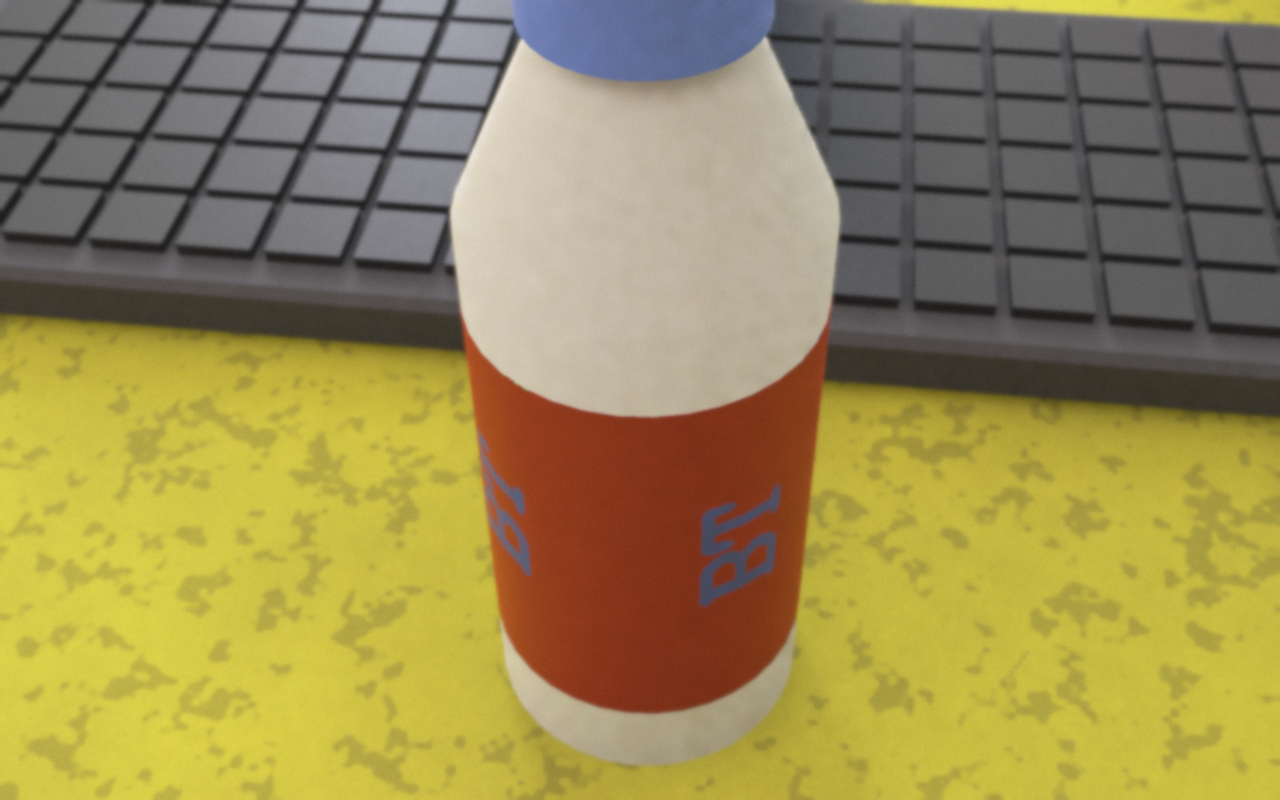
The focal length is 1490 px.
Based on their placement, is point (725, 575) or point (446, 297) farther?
point (446, 297)

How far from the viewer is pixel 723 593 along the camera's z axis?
21.2 centimetres

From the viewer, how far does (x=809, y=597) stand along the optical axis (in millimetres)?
263

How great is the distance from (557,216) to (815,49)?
0.672 feet

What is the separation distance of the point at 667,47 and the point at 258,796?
0.14m

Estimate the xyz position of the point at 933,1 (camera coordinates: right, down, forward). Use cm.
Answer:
(8.0, -10.9, 40.7)

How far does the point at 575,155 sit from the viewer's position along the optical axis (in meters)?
0.17

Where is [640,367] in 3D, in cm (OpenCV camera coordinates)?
(0.0, -0.4, 17.7)

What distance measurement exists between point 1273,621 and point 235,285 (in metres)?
0.21

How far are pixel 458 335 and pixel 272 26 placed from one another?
0.381ft

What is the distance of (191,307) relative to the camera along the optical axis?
0.31 meters

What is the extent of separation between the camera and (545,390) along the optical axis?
0.605ft

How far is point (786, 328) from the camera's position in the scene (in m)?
0.18

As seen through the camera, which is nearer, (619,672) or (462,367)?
(619,672)

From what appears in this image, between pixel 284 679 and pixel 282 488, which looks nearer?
pixel 284 679

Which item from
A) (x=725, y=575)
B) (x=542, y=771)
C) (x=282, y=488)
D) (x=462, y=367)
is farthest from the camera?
(x=462, y=367)

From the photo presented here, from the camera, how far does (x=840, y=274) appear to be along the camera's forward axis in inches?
11.79

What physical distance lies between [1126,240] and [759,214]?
15.9cm

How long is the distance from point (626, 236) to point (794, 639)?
10.5 centimetres

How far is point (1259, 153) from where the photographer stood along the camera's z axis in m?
0.33

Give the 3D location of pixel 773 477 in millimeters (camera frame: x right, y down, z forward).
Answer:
(18, 10, 201)

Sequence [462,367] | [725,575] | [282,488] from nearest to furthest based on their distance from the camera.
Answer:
[725,575] → [282,488] → [462,367]

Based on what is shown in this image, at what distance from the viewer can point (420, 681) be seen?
0.25 meters
